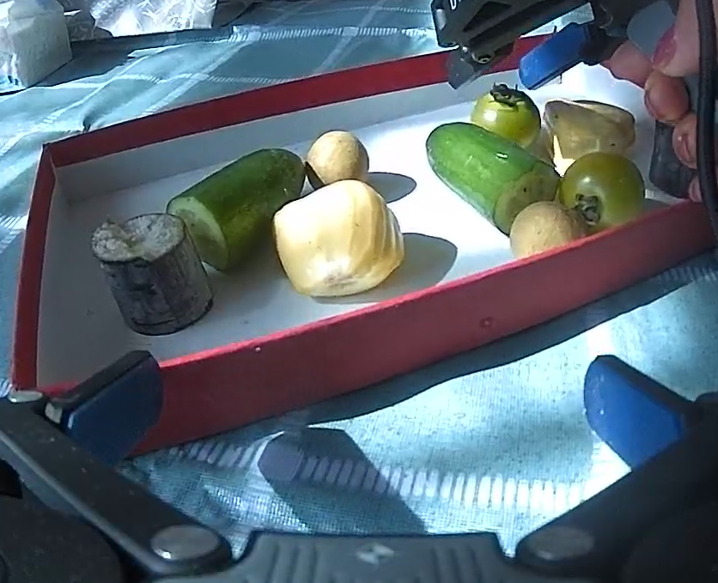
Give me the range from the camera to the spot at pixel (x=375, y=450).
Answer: 17.5 cm
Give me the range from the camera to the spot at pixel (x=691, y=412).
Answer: 9.5 cm
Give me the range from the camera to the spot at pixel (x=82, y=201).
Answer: 29.9 cm
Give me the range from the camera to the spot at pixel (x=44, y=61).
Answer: 49.8 cm
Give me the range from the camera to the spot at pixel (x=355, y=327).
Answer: 16.9 cm
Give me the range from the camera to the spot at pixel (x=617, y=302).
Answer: 21.4 cm
